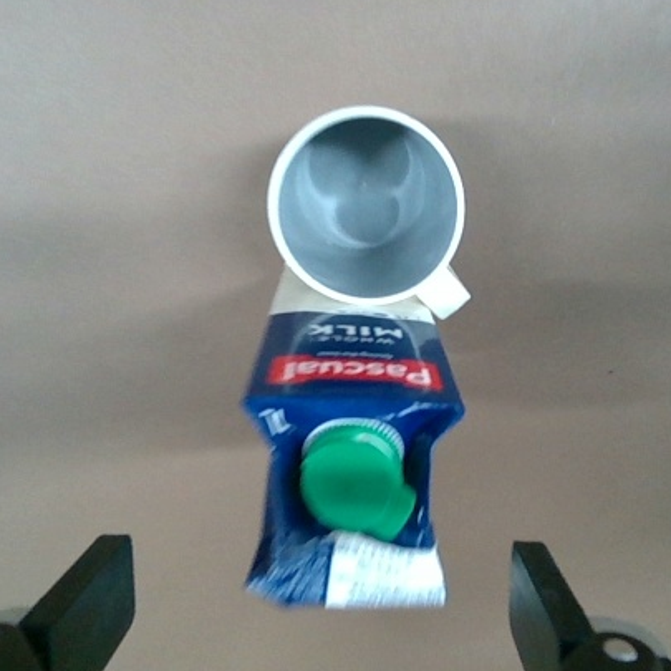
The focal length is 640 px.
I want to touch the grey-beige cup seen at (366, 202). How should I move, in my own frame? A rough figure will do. To touch the grey-beige cup seen at (366, 202), the robot must shift its gripper 1 cm to the right, 12 cm up and 20 cm forward.
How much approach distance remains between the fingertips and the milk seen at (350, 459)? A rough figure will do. Moving straight along its axis, the tool tip reaches the level of the milk seen at (350, 459) after 4 cm.
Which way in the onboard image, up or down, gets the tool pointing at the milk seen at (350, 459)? In the camera picture, the vertical way to aim at the milk seen at (350, 459) is up.
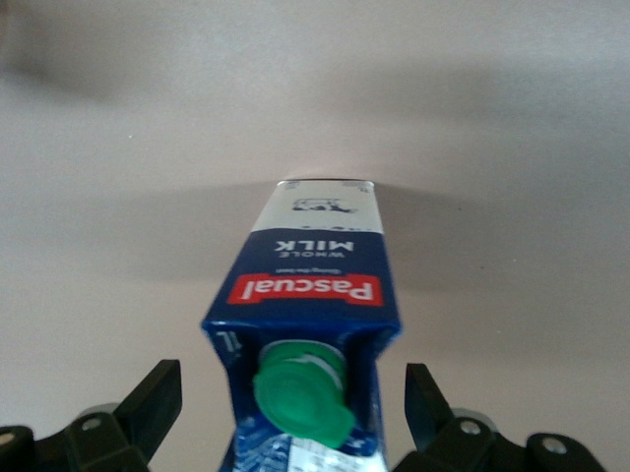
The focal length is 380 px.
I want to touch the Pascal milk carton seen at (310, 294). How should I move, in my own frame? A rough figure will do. To touch the Pascal milk carton seen at (310, 294), the robot must shift its gripper 1 cm to the right, 4 cm up and 2 cm back.
